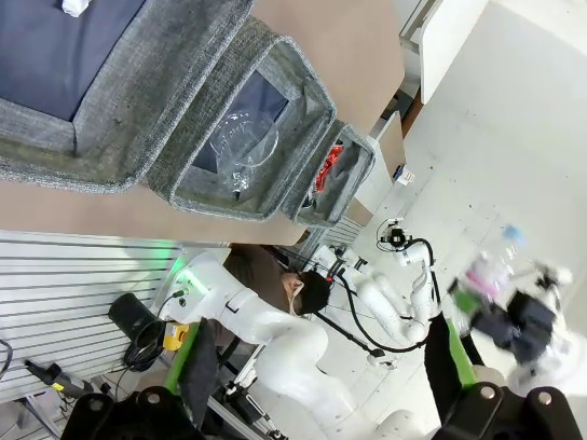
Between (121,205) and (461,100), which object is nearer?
(121,205)

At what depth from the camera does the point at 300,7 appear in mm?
495

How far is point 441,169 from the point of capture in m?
3.436

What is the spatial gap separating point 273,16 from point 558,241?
11.144 ft

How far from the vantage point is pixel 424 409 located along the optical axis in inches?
118.72

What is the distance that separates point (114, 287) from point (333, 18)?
0.669m

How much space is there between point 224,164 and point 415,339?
5.357 ft

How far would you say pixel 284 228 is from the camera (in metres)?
0.961

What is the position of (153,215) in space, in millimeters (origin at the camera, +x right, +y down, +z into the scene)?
(-189, -7, 509)

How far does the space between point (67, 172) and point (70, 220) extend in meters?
0.122

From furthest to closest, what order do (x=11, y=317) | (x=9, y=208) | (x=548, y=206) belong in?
(x=548, y=206) > (x=11, y=317) > (x=9, y=208)

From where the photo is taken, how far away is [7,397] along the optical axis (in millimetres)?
582

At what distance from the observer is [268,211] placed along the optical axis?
0.643m

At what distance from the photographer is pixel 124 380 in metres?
1.001

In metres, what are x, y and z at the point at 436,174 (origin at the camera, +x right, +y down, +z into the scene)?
(1.324, -0.429, 3.457)

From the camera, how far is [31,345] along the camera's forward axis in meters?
0.598

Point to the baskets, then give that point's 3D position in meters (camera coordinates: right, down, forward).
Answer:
(112, 113), at (-0.171, -0.101, 0.335)

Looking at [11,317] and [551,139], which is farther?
[551,139]
